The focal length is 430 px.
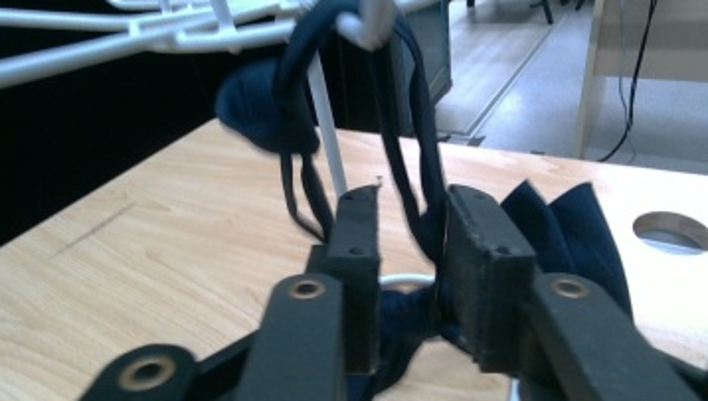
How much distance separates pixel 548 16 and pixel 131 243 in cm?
303.5

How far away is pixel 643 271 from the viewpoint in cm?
27.2

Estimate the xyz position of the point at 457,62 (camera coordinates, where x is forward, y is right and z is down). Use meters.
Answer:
(2.460, 0.606, -0.803)

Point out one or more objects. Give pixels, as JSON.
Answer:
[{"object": "bow", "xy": [564, 232]}, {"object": "strap", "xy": [424, 129]}]

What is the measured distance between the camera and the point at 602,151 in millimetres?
1495

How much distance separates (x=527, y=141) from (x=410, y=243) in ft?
4.83

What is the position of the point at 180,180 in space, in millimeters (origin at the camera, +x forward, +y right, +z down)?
(483, -189, -22)

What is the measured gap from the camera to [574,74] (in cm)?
205.1

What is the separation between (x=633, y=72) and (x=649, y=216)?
113.9cm

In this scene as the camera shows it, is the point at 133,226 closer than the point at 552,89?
Yes

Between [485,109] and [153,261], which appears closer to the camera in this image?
[153,261]

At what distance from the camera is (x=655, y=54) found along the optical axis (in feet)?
3.75

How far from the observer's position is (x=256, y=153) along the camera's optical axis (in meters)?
0.51

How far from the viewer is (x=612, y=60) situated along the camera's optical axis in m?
1.22

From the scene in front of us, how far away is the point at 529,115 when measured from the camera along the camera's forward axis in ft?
5.90

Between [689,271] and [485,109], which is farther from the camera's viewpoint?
[485,109]

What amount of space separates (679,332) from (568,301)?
0.766 feet

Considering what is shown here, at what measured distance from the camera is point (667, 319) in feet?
0.79
